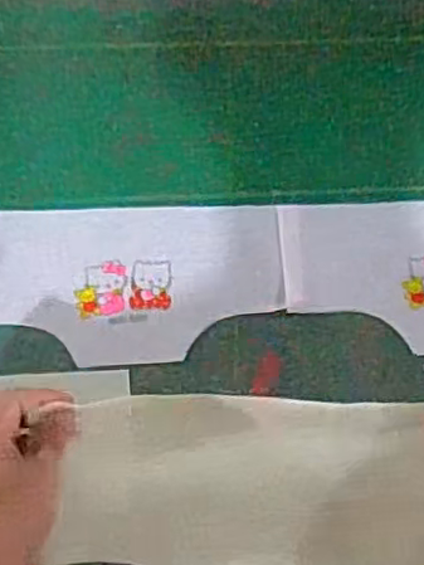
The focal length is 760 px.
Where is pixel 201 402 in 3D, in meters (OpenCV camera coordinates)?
(-0.007, 0.085, 0.528)

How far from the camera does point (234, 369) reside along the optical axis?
2.088 ft

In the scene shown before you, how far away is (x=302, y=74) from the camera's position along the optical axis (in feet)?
3.171

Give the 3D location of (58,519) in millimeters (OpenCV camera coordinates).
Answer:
(-99, 154, 482)

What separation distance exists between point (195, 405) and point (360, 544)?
148 mm

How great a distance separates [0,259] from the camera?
703 mm

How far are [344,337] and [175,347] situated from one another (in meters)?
0.146

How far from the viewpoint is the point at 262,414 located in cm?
52.1

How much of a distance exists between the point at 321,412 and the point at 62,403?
177 millimetres

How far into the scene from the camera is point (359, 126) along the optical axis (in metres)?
0.963

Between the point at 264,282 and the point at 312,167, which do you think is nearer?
the point at 264,282

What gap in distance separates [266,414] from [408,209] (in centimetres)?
29.1

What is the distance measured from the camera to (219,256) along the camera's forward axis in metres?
0.696

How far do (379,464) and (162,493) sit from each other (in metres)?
0.149

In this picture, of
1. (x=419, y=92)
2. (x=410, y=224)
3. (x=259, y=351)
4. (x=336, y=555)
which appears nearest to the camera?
(x=336, y=555)

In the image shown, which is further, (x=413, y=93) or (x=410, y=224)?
(x=413, y=93)

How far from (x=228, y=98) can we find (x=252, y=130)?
4.7 centimetres

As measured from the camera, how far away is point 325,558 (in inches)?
18.91

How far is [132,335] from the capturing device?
2.159 ft

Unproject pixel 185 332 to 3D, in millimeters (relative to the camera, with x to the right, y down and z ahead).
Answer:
(-22, 45, 659)

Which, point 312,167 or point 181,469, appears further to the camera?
point 312,167

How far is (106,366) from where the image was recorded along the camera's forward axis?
2.111ft

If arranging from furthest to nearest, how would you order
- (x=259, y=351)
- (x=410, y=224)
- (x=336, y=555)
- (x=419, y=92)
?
(x=419, y=92) → (x=410, y=224) → (x=259, y=351) → (x=336, y=555)
